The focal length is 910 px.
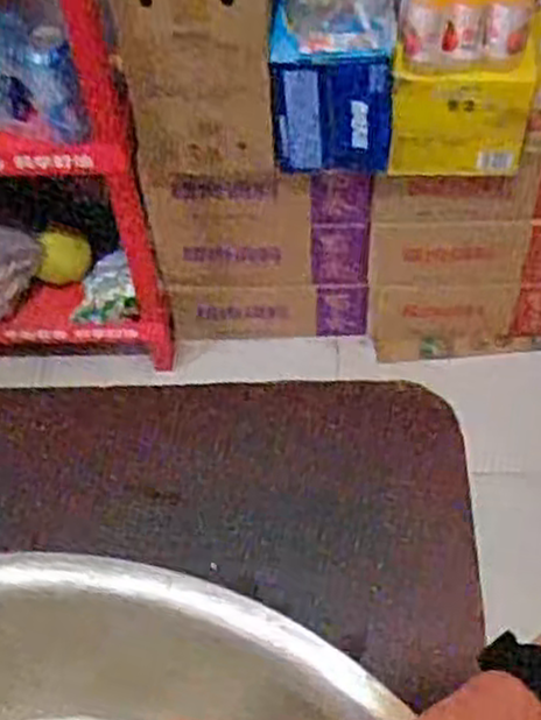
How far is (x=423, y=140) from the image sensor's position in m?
1.35

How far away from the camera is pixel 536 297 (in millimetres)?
1609

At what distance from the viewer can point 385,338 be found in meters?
1.70

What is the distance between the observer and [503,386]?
1749 mm

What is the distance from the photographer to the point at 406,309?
1649 mm

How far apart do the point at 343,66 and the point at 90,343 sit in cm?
68.2

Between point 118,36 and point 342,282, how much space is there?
0.57 meters

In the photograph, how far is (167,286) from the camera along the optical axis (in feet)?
5.34

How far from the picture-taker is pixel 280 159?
140.4 cm

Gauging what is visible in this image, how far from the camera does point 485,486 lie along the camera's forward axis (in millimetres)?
1550

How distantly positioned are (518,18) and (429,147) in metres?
0.20

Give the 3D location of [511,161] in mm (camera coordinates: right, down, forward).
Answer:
(357, -290, 1388)

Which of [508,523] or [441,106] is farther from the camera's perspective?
[508,523]

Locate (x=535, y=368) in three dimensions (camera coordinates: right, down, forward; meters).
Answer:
(0.499, 0.020, 1.717)

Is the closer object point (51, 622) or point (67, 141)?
point (51, 622)

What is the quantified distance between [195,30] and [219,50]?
0.04 m

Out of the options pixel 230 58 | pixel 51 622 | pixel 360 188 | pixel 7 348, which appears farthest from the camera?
pixel 7 348

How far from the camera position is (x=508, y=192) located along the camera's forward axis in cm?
144.6

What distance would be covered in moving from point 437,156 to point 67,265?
676mm

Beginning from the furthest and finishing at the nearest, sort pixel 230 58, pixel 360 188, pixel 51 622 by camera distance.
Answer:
pixel 360 188 > pixel 230 58 > pixel 51 622

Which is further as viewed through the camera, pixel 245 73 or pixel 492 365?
pixel 492 365

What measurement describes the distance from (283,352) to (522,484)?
1.662 feet

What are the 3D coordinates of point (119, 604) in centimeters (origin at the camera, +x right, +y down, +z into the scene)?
(-9.4, 15.2, 55.0)
